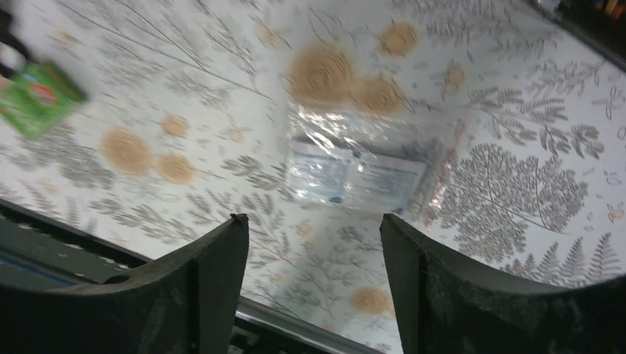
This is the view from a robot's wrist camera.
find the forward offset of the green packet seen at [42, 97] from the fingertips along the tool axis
107mm ahead.
